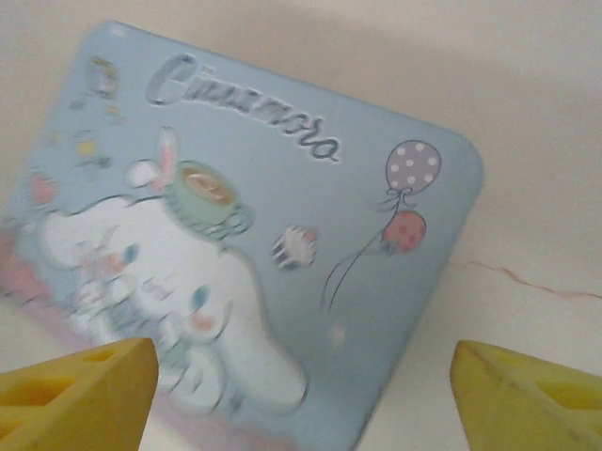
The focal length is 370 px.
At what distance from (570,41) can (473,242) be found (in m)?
0.103

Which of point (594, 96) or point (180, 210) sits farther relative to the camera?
point (594, 96)

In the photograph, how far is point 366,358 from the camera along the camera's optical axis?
0.108m

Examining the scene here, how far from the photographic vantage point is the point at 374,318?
109 mm

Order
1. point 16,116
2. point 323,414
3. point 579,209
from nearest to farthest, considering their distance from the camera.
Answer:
point 323,414 → point 579,209 → point 16,116

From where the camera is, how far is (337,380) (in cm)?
11.0

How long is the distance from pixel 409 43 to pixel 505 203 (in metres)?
0.096

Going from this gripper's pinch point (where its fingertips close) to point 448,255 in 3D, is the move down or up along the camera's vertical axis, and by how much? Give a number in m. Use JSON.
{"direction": "up", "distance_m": 0.025}

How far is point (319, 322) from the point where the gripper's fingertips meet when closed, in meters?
0.021

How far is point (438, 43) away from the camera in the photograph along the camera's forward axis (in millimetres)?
187

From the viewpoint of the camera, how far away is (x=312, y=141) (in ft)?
0.397

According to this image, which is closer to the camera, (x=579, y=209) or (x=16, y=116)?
(x=579, y=209)

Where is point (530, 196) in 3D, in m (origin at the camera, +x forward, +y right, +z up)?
(0.166, 0.105, 0.013)

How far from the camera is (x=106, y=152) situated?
0.149 m

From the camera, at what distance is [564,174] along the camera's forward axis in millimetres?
163

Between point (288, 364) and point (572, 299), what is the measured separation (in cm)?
12.8

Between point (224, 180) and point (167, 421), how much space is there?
0.086 meters

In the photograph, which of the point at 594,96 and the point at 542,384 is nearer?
the point at 542,384

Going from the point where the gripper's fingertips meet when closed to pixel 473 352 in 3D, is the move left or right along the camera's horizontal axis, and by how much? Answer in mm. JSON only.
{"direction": "right", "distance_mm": 38}

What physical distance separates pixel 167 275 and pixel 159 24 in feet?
0.640

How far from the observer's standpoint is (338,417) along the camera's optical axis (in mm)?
109

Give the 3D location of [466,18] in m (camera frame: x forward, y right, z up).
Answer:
(0.185, 0.084, 0.105)

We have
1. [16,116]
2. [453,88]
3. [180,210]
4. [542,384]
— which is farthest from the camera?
[16,116]

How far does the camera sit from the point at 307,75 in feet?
0.680

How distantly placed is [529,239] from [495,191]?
2.6 cm

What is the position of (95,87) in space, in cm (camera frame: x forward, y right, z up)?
(15.4, -8.6, 5.8)

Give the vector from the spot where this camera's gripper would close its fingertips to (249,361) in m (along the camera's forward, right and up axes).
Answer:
(0.026, -0.017, -0.010)
